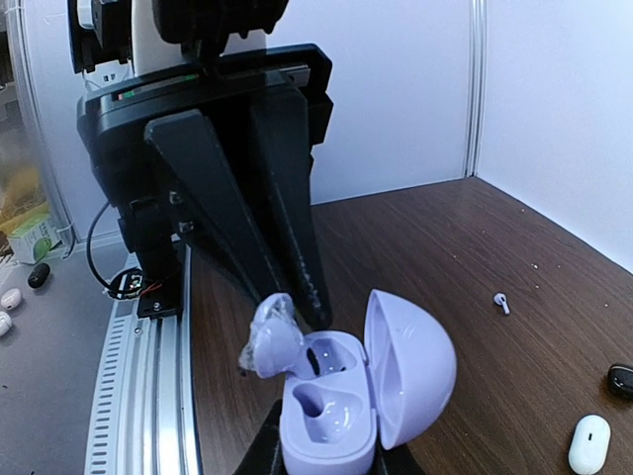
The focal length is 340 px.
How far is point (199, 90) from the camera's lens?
0.324 ft

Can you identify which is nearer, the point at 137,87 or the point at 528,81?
the point at 137,87

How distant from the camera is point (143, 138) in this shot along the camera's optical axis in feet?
0.31

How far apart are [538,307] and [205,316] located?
1.519 feet

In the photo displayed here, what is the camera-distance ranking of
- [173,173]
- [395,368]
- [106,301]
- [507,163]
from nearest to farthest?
[395,368] < [173,173] < [106,301] < [507,163]

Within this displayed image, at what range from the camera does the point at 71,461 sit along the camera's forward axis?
225 mm

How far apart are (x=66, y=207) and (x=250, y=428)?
617 millimetres

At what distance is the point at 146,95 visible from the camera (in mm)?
94

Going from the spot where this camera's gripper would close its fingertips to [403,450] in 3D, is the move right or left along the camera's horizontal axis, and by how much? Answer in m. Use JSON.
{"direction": "right", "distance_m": 0.017}

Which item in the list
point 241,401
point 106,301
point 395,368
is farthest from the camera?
point 106,301

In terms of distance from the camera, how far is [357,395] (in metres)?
0.07

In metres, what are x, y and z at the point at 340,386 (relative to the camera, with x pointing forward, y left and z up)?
(0.073, -0.005, -0.035)

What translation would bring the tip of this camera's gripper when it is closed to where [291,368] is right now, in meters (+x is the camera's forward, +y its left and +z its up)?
(-0.014, 0.009, 0.022)

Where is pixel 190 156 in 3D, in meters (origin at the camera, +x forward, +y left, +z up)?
(0.091, 0.038, 0.023)

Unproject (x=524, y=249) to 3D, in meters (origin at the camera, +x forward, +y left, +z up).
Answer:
(0.515, -0.357, -0.025)

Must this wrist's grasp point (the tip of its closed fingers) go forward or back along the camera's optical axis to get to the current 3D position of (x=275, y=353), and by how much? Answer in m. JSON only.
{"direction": "back", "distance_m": 0.017}

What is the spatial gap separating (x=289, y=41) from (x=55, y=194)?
575mm

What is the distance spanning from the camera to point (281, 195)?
0.10m

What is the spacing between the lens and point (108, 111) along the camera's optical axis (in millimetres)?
88

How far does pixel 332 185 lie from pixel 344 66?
26.7 centimetres

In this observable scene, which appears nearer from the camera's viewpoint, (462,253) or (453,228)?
(462,253)

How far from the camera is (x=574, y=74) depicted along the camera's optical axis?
1.544ft

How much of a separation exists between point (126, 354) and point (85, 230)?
408 millimetres

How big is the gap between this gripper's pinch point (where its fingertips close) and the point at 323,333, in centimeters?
2.6

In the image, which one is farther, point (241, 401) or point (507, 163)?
point (507, 163)

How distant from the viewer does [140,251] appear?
1.460 feet

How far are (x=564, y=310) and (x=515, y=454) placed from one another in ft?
0.79
